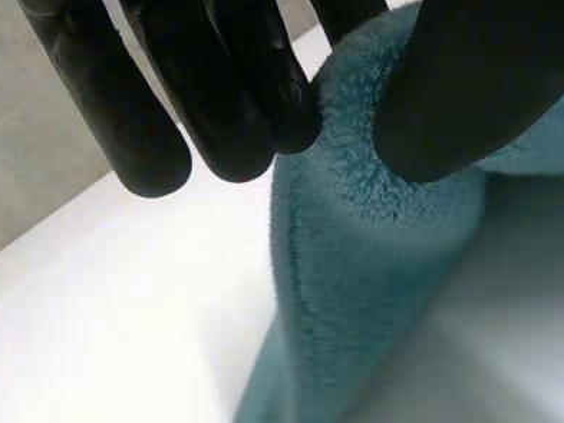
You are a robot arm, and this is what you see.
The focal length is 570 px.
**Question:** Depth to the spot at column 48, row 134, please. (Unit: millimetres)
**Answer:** 656mm.

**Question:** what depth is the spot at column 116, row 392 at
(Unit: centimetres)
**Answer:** 34.2cm.

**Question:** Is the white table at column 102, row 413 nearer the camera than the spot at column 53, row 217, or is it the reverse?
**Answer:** The white table at column 102, row 413.

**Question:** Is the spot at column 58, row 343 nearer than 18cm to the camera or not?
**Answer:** No.

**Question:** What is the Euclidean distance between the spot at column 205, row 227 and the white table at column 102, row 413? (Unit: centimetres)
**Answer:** 16.0cm.

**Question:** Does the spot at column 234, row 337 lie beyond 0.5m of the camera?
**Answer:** No.

